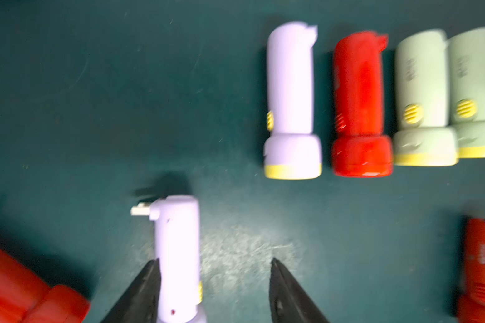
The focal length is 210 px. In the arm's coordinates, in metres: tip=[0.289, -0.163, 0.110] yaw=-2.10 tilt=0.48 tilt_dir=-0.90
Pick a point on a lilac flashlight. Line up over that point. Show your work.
Lilac flashlight: at (178, 258)
Spot straight below the gripper: (199, 221)
Offset right in the image ≈ -0.017 m
Offset up in the image ≈ -0.023 m
Image right, in the arm's axes = (cos(yaw), sin(yaw)) = (cos(-2.10), sin(-2.10)) = (-0.505, -0.863)
Image up, in the arm's axes = (-sin(yaw), cos(yaw)) = (0.863, -0.505)
Move = offset right × image right + offset up × image up = -0.017 × (-0.505, -0.863) + (-0.023) × (0.863, -0.505) = (-0.011, 0.026) m
Goal = tip + move = (0.289, -0.163) + (-0.011, 0.026) = (0.278, -0.137) m
Distance to move = √((-0.011)² + 0.026²) = 0.028 m
Lined up to begin with (within 0.02 m)? 0.028 ≥ 0.02, so no
